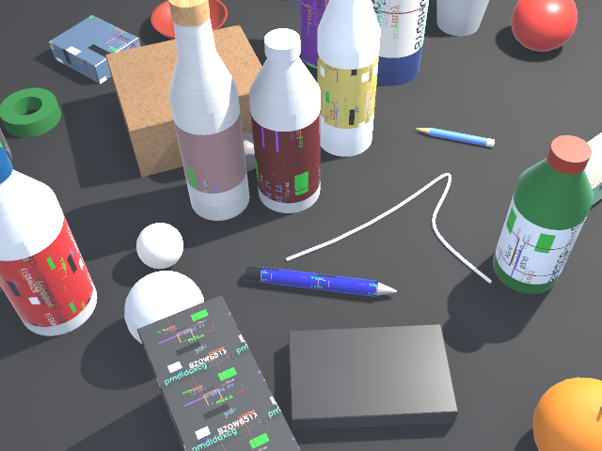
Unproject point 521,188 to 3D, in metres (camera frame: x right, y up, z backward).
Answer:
(0.179, 0.030, -0.564)

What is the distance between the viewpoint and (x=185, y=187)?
0.721 m

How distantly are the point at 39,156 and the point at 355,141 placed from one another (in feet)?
1.124

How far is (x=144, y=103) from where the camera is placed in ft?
2.315

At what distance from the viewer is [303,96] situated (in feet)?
1.956

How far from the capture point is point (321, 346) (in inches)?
22.60

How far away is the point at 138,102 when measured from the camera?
707mm

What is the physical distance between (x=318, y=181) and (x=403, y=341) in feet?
0.635

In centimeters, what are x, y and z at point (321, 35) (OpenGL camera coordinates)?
(1.9, 17.8, -65.0)

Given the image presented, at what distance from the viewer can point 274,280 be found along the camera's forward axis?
631 mm

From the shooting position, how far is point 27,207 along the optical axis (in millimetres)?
512

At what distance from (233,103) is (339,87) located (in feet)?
0.414

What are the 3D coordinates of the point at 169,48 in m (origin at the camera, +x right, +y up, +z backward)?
(-0.145, 0.195, -0.765)

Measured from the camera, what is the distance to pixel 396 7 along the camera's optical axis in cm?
74.0

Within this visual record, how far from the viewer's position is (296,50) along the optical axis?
22.55 inches

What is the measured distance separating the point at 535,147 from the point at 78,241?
0.487 metres
